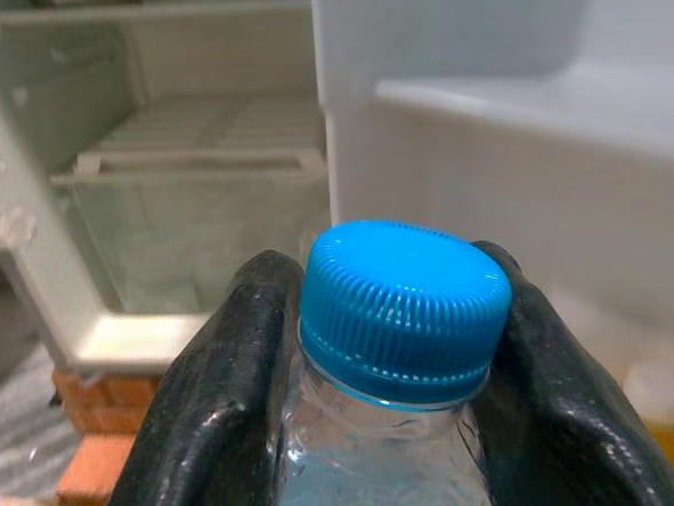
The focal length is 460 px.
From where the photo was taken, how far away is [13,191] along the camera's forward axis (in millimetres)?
506

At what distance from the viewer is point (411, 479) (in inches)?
2.82

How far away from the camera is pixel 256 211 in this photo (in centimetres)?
57.5

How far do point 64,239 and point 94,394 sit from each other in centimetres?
23.4

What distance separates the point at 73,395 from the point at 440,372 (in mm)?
748

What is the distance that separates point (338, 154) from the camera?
0.29m

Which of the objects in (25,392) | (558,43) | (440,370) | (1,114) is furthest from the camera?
(25,392)

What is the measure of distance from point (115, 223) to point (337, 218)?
0.40 m

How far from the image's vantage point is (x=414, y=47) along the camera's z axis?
245 millimetres

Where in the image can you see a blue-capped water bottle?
(400, 338)

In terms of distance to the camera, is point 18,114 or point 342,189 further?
point 18,114

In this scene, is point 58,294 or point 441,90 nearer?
point 441,90

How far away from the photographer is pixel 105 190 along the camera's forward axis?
562mm

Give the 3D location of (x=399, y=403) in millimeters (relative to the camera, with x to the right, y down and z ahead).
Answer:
(9, 21, 63)

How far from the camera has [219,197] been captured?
0.56 metres

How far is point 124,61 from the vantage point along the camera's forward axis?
0.69m

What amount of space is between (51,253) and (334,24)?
491 millimetres

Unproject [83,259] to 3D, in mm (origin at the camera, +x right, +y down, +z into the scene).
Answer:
(-342, 9, 615)
